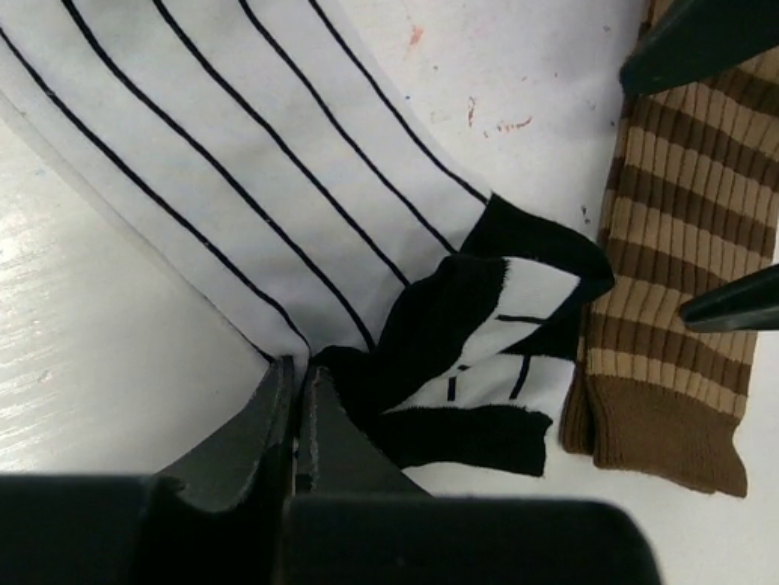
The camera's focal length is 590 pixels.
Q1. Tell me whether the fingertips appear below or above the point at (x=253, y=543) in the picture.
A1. The fingertips appear above the point at (x=253, y=543) in the picture.

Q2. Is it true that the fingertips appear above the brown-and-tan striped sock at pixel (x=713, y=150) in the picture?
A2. No.

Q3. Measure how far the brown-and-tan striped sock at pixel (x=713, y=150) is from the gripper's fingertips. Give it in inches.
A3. Right now, the brown-and-tan striped sock at pixel (x=713, y=150) is 6.5 in from the gripper tips.

